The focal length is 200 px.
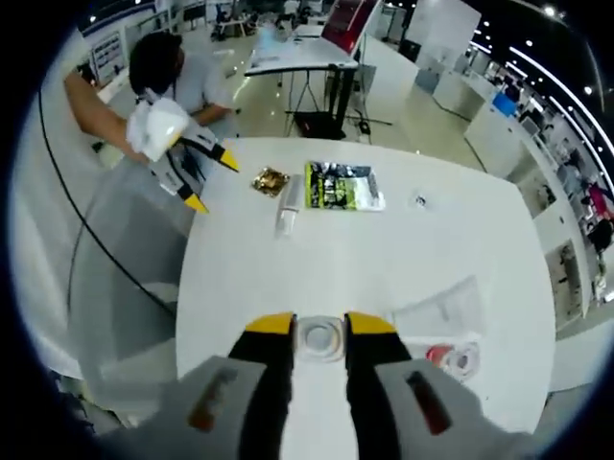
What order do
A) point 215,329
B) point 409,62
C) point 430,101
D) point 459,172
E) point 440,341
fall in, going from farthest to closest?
point 430,101, point 409,62, point 459,172, point 215,329, point 440,341

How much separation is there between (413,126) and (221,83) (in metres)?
2.256

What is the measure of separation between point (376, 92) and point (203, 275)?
6.788 ft

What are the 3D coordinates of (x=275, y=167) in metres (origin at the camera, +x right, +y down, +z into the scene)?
(-0.091, -0.121, 0.404)

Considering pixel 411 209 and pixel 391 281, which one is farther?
pixel 411 209

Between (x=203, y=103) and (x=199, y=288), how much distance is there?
2.566 feet

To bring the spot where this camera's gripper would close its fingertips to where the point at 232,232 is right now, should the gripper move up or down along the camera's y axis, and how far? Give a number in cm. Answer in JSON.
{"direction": "up", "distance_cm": 4.2}

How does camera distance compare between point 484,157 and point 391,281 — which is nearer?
point 391,281

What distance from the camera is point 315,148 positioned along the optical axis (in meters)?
0.448

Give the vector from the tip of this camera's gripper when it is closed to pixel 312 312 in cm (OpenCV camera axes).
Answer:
(-2.2, 7.6, 15.2)

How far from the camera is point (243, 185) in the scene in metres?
0.373

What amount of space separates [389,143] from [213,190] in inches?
73.47

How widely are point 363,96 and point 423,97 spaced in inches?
81.97

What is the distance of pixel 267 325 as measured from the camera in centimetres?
9.1

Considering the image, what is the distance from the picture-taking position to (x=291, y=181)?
0.357 meters

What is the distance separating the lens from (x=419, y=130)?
6.753 ft

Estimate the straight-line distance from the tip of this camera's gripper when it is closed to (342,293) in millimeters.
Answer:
181

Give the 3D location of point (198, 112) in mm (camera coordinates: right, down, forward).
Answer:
(-508, -471, 633)

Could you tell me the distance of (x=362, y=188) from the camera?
0.400m

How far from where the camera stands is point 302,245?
0.329 m

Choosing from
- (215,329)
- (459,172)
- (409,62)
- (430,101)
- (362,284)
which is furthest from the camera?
(430,101)

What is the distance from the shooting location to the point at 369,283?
0.312 metres

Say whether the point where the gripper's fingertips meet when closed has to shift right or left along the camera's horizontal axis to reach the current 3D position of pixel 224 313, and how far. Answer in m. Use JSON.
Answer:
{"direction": "left", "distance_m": 0.155}

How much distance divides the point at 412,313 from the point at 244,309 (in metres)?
0.230

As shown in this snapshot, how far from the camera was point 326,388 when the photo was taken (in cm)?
22.4

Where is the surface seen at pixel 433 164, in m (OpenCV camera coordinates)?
(0.325, -0.173, 0.493)

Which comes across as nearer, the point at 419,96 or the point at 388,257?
the point at 388,257
